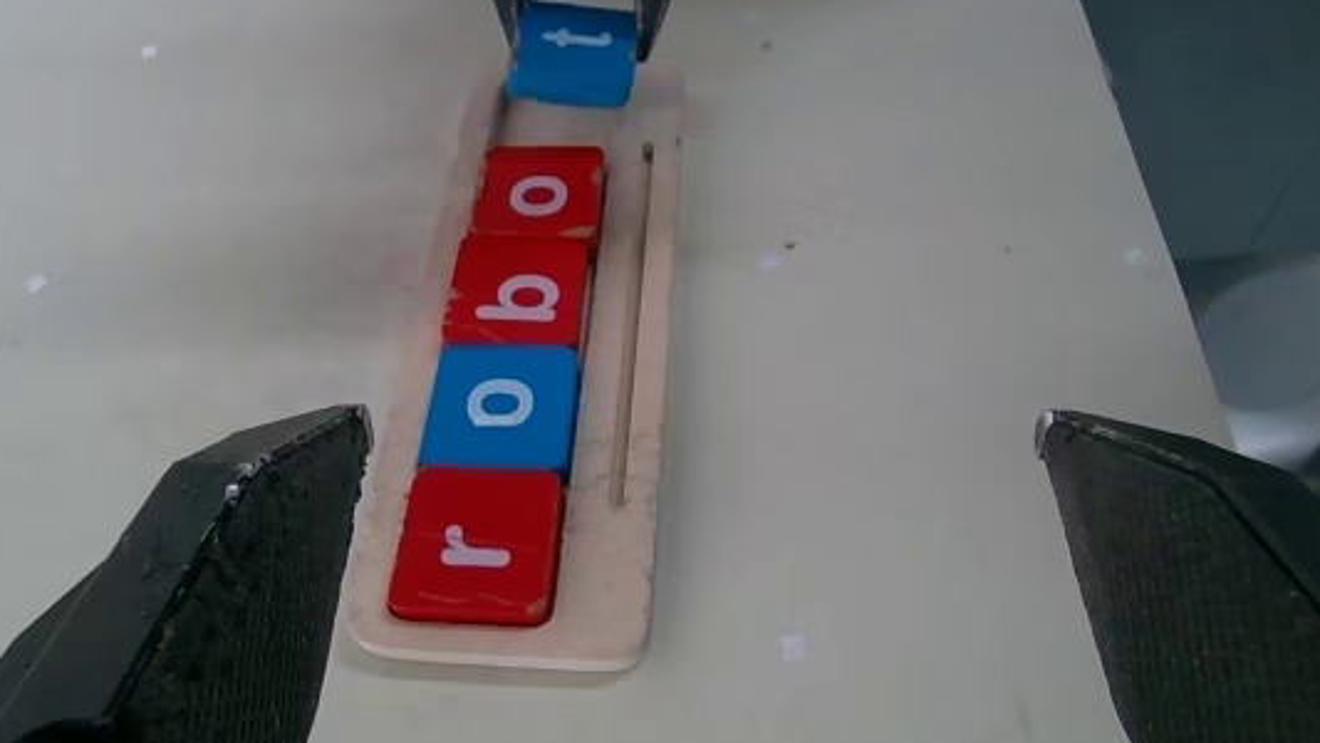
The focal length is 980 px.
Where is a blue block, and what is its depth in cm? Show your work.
Location: (503, 402)
Edge pixels: (433, 403), (576, 411)
Size in pixels = sqrt((576 - 433)^2 + (411 - 403)^2) = 143 px
True size ≈ 3.1 cm
Distance from the camera = focal length * true size / size in pixels = 980 * 3.1 / 143 = 21.2 cm
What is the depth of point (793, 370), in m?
0.217
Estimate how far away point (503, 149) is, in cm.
25.0
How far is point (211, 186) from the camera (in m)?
0.254
